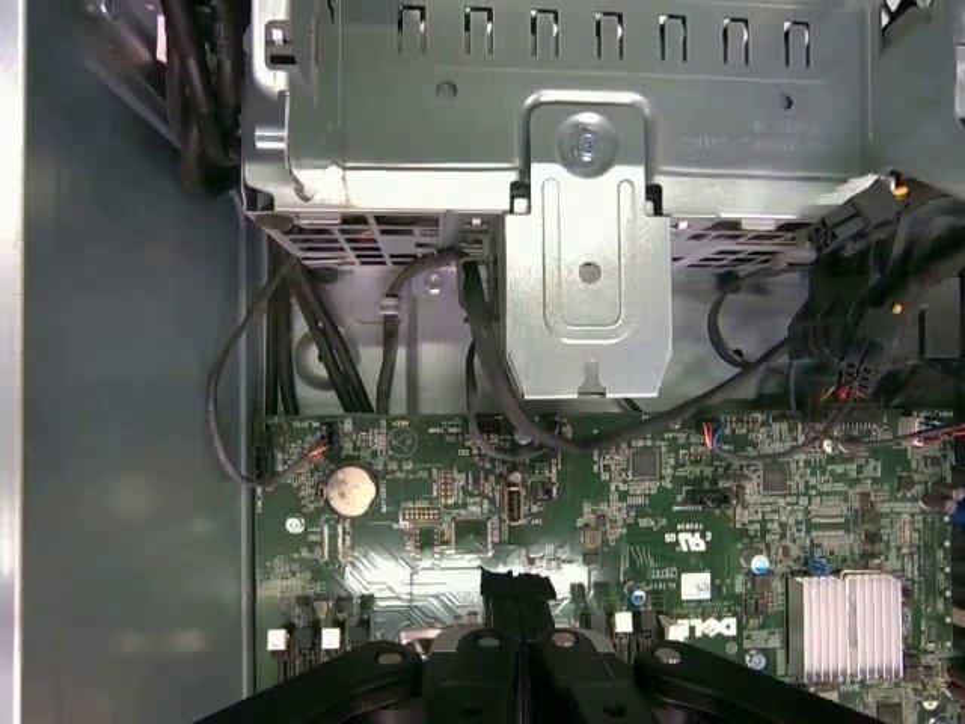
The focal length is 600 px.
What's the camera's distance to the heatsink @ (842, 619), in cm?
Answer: 25 cm
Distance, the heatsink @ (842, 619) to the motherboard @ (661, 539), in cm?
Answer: 8 cm
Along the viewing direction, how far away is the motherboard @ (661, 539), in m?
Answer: 0.26 m
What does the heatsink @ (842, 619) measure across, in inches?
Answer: 2 in
